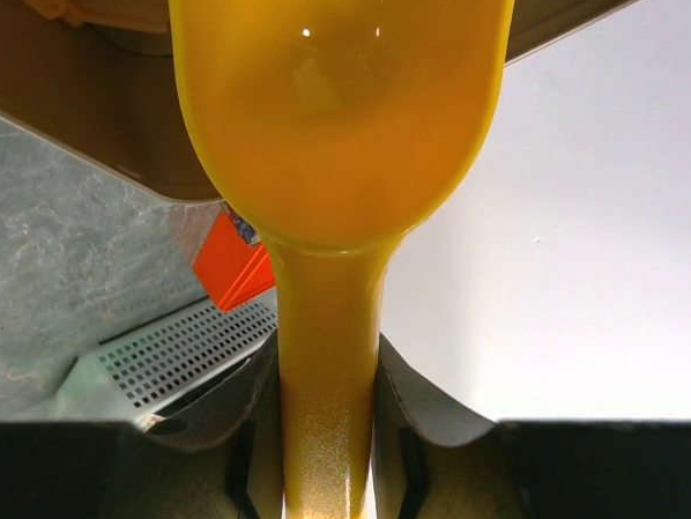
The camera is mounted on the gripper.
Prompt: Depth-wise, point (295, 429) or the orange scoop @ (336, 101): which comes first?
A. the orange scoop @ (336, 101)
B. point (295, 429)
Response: A

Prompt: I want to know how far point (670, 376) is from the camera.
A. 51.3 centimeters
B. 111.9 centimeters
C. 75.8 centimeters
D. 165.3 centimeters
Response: A

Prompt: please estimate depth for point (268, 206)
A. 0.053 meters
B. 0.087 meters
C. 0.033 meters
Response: B

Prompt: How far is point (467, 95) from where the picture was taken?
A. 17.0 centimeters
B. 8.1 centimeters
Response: B

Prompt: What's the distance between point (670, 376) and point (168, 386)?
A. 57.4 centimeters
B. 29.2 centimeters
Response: A

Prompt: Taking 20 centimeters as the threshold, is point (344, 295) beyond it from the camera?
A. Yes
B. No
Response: B

